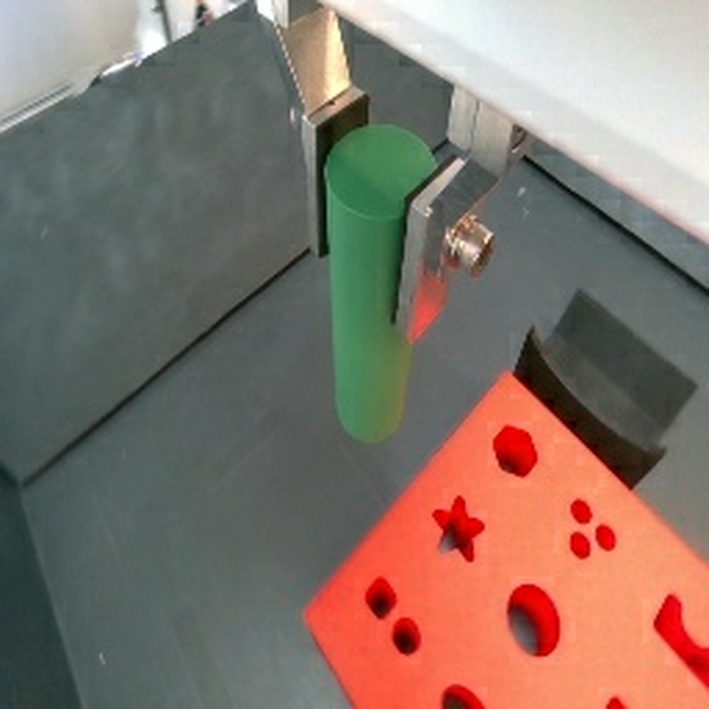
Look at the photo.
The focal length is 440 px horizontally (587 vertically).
Prompt: Range to pixel (x=294, y=422)? Round it.
Response: ~42 cm.

Prompt: Pixel (x=272, y=452): more than 75 cm from the lens or not? (Y/N)
Response: N.

Prompt: Please determine how far apart pixel (x=472, y=289) and pixel (x=153, y=383) are. Round it.
Response: ~35 cm.

